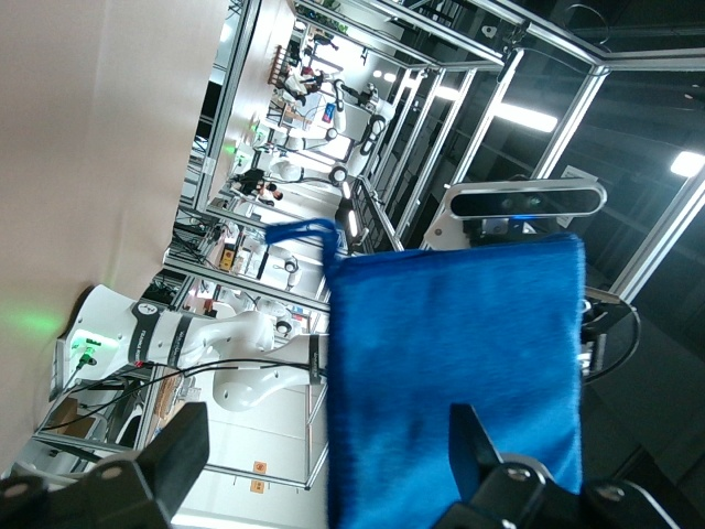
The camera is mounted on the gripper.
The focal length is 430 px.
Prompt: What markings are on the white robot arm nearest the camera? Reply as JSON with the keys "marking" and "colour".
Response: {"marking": "bands around the arm", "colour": "dark grey or black"}

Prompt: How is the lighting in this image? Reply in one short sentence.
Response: The scene is lit by bright overhead lights against a dark ceiling.

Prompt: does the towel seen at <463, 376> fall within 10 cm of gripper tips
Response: yes

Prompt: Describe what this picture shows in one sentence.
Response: A sideways view from a gripper camera shows a blue cloth held up by black gripper fingers, with a white robot arm, a pale tabletop, metal framing and more robot arms and people in the background.

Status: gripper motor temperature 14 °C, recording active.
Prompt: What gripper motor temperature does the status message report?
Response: 14 °C

